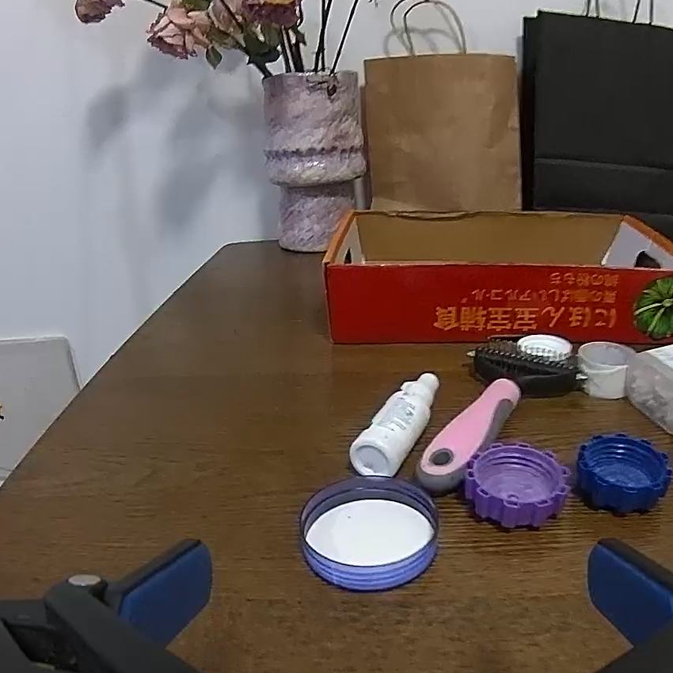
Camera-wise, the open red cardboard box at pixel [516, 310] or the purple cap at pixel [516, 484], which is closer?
The nearer one is the purple cap.

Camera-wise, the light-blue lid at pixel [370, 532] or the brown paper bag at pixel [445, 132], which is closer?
The nearer one is the light-blue lid.

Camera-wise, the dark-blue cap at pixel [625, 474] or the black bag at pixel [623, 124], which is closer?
The nearer one is the dark-blue cap.

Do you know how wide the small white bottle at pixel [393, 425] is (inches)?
About 1.1 inches.

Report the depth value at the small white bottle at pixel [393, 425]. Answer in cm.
That's 32.8 centimetres.

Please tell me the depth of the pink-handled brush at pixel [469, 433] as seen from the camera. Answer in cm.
Somewhere near 33.2 centimetres.

